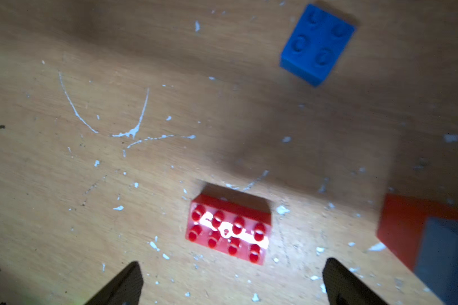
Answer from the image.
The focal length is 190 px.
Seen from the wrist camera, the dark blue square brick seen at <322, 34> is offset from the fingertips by 2 inches right.
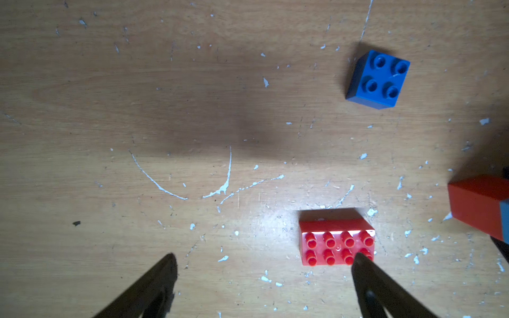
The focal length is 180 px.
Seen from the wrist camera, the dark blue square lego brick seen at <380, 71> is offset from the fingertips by 4 inches right.
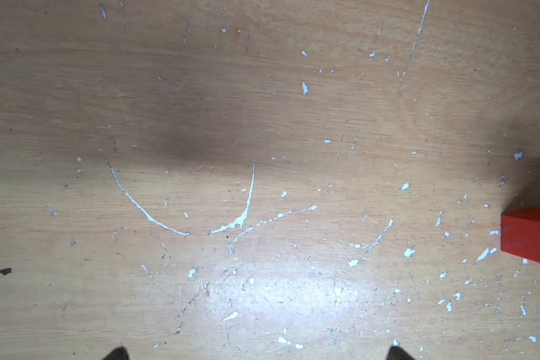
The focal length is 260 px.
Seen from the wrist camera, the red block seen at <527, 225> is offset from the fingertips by 9 inches right.
